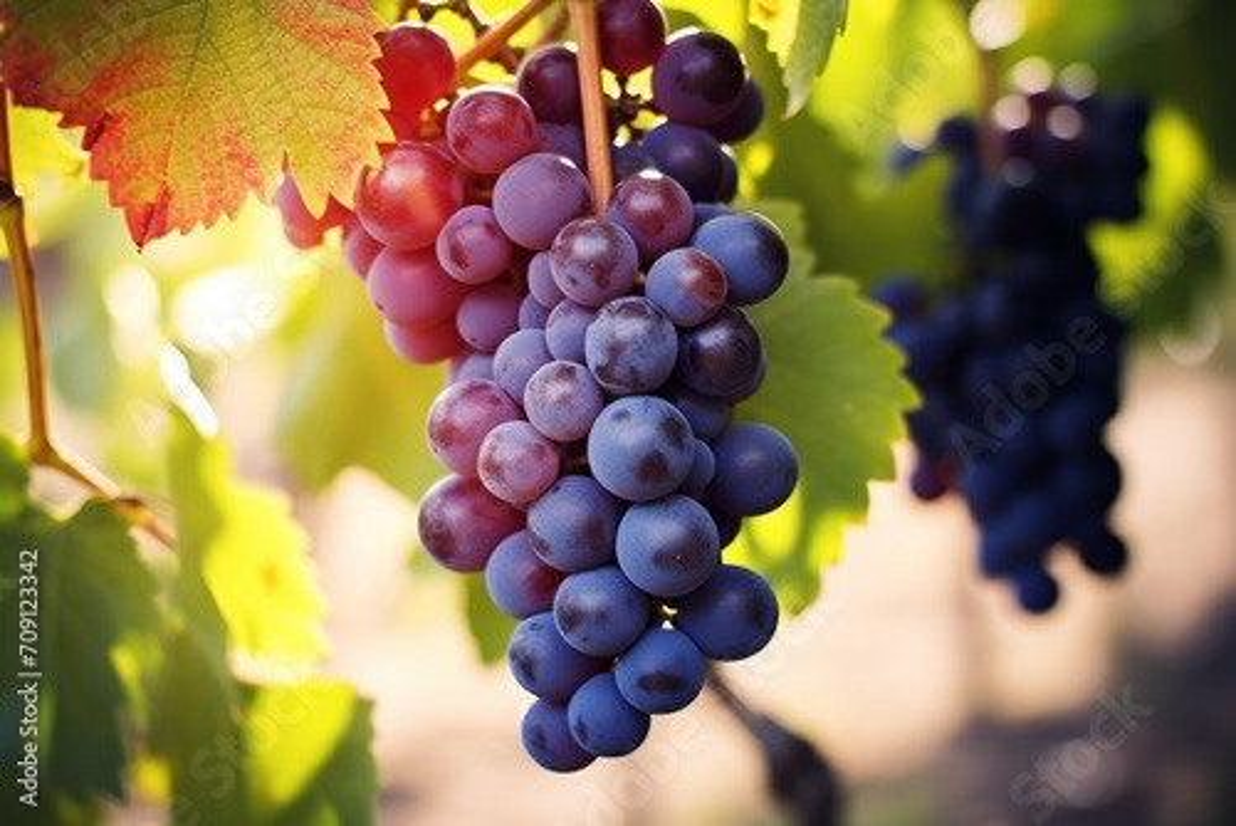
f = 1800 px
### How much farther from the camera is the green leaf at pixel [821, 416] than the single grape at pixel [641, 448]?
8.1 cm

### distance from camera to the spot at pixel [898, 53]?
53.6 cm

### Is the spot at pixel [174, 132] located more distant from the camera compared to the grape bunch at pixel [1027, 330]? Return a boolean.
false

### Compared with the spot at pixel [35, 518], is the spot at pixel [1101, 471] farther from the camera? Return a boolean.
true

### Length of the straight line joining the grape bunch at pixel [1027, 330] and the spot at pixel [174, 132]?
24.2 cm

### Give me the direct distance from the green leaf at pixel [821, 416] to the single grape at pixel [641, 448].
9.0 cm

